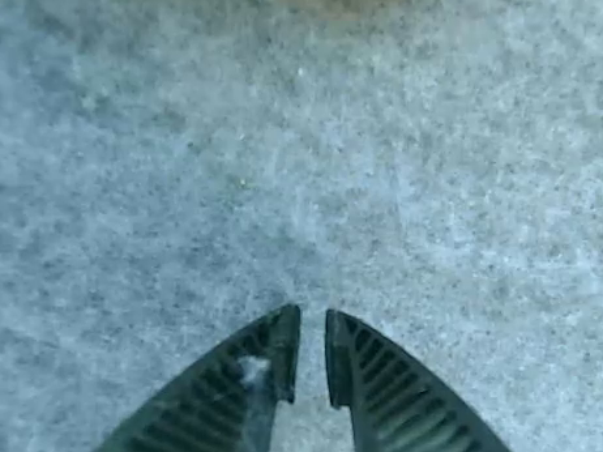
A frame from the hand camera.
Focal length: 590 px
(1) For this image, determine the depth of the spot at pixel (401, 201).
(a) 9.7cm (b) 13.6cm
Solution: (b)
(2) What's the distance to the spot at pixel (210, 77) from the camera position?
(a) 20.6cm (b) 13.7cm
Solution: (b)
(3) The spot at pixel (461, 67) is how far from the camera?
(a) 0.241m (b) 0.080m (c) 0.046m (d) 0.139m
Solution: (d)
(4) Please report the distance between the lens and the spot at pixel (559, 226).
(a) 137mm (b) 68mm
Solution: (a)
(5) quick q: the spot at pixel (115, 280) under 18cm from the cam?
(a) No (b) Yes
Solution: (b)
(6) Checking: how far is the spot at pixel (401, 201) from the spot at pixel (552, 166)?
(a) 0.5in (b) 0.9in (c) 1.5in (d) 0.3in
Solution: (c)
